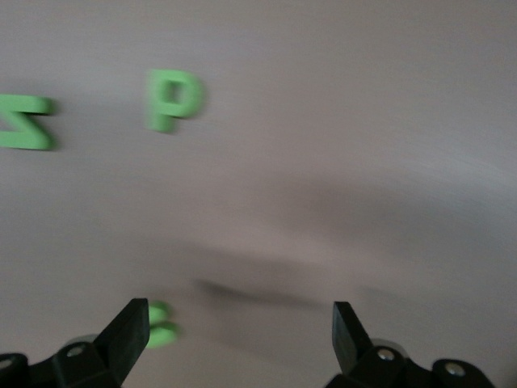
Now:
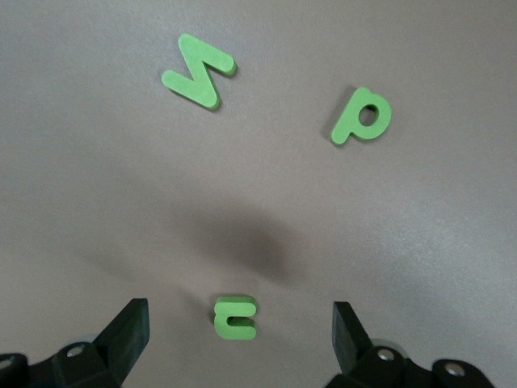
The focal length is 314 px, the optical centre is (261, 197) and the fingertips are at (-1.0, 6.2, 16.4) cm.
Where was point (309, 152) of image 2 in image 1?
[148, 149]
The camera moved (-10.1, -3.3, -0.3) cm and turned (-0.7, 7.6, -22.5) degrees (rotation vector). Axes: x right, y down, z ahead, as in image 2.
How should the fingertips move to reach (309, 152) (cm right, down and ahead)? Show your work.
Same point in image 1: (148, 149)
Lens distortion: small
With the camera's turn undone = (148, 149) rotated by (0.7, -7.6, 22.5) degrees = (129, 92)
Shift in x = 129 - 309 = -180 px
Pixels from centre = 129 - 261 = -132 px
Depth = (focal length · move right - pixels from centre · move ahead) / shift = (314 · (-10.1) - (-132) · (-0.3)) / (-180) = (-3171.4 - 39.6) / (-180) = -3211 / (-180) = 17.8 cm
Right of the camera = (x - centre x) · depth / focal length = (309 - 261) · 17.8 / 314 = 2.7 cm
Down from the camera = (y - centre y) · depth / focal length = (152 - 197) · 17.8 / 314 = -2.6 cm
From the fingertips = (right, down, depth) - fingertips = (2.7, -2.6, 17.8) - (-1.0, 6.2, 16.4) = (3.7, -8.8, 1.4) cm
Would closing now pinch that exact spot? no
